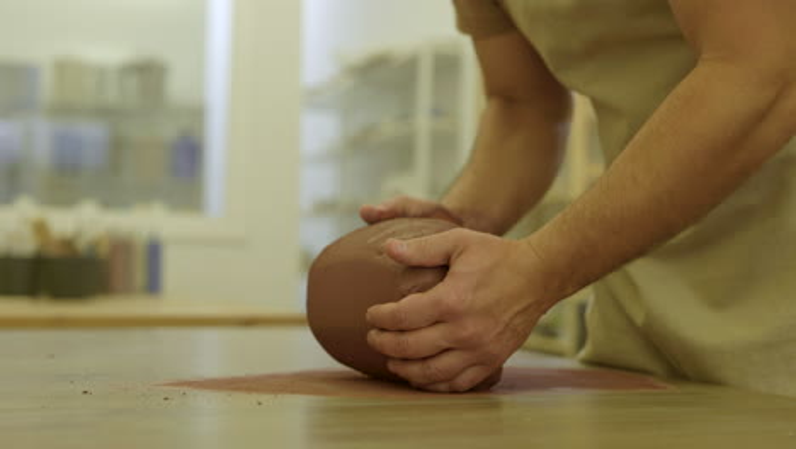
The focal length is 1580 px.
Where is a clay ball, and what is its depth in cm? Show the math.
Pixel: (364, 289)
Edge pixels: (334, 358), (403, 218)
Size in the image = √((403 − 334)² + (358 − 218)²) = 156 px
Physical size ≈ 14.5 cm
Distance from the camera = focal length × physical size / size in the image = 1580 × 14.5 / 156 = 146.9 cm
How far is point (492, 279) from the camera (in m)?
1.374
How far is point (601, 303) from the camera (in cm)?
172.8
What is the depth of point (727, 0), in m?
1.334
